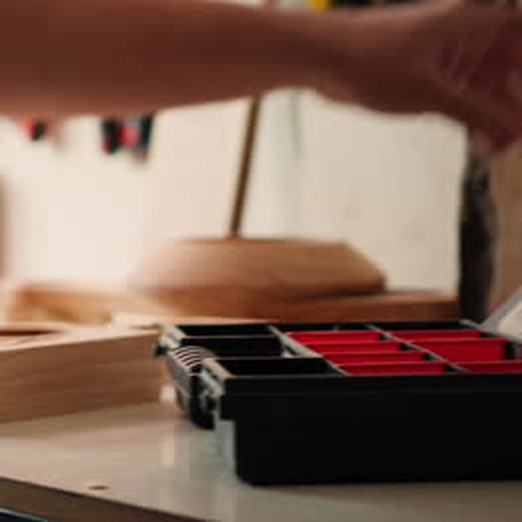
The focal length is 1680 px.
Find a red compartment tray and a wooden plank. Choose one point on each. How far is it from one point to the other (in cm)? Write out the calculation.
Red compartment tray: at (396, 368), depth ≈ 111.6 cm
Wooden plank: at (204, 305), depth ≈ 155.3 cm
Difference across the image ≈ 10.4 cm
Depth difference = 155.3 - 111.6 = 43.7 cm
Distance = √(difference across the image² + depth difference²) = √(10.4² + 43.7²) = 44.9 cm
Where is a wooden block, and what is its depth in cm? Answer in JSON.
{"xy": [22, 380], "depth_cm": 126.9}
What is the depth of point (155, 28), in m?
1.41
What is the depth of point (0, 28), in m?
1.38
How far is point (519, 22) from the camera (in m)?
1.39
